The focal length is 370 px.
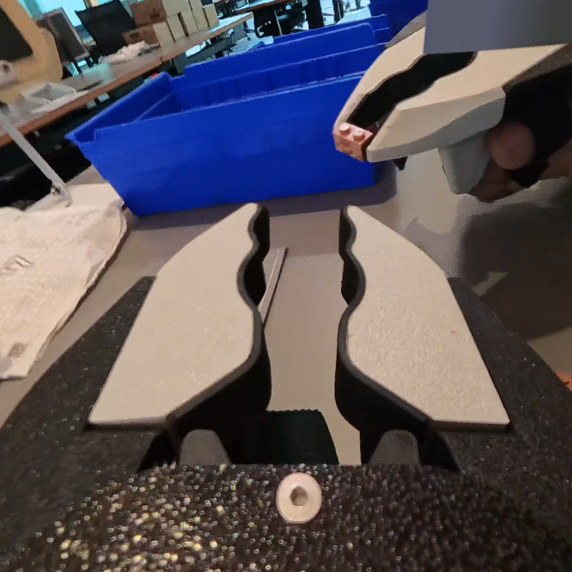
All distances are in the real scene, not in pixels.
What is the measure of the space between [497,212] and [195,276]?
256 millimetres

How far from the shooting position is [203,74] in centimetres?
47.6

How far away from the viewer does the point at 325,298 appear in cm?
25.4

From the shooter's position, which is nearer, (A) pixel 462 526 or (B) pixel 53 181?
(A) pixel 462 526

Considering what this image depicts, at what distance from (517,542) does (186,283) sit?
75 mm

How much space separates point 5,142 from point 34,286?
1503 mm

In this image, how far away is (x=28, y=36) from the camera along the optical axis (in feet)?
1.416

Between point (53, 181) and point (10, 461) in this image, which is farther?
point (53, 181)

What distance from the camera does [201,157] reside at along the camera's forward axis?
341 millimetres

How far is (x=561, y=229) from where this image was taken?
23.8 centimetres

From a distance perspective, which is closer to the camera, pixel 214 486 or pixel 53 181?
pixel 214 486

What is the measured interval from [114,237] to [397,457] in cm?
37.5

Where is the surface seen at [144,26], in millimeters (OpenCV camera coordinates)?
(-1001, -1850, 2504)

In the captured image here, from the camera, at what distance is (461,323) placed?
8.0cm

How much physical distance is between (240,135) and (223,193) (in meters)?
0.071

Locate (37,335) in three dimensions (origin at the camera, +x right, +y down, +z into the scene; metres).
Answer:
(-0.187, 0.035, 0.301)

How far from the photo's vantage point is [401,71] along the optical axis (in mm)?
157

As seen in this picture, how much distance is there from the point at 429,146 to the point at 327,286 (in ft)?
0.440

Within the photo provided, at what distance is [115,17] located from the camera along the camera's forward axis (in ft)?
8.386

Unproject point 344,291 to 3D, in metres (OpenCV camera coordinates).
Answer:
(0.018, 0.001, 0.112)

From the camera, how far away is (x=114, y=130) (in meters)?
0.332
